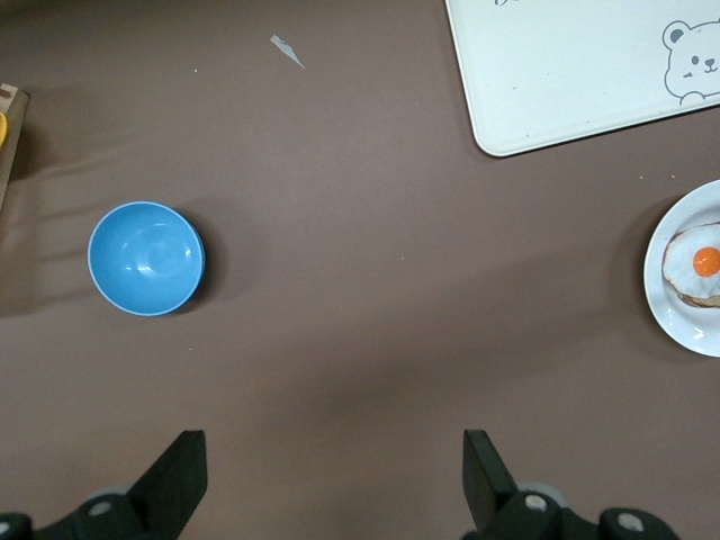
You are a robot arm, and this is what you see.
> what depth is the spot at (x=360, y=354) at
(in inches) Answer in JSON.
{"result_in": 22.4}
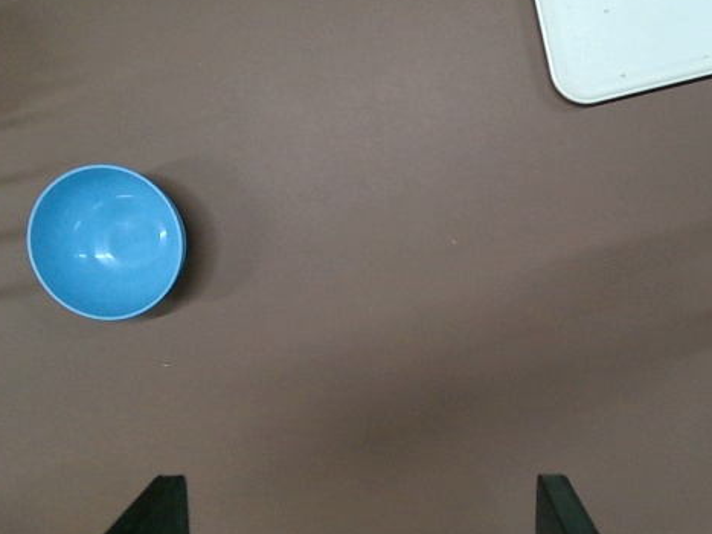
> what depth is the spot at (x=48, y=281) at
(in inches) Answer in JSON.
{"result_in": 21.3}
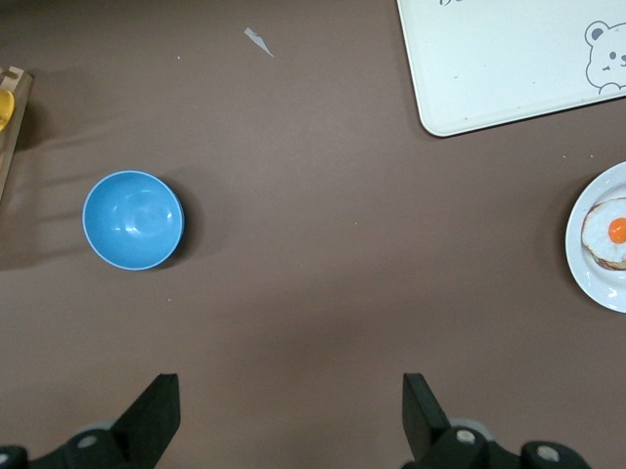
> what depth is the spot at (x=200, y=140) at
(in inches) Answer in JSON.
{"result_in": 21.5}
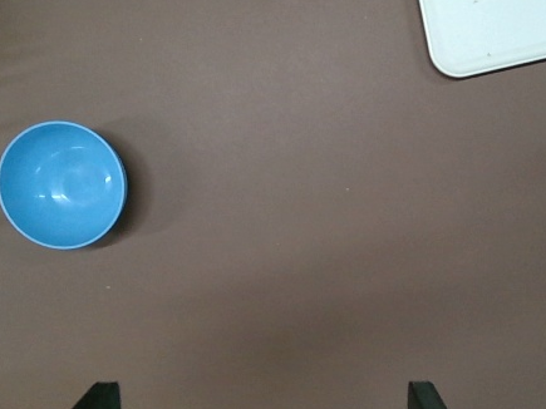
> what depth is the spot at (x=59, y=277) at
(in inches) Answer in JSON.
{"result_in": 22.9}
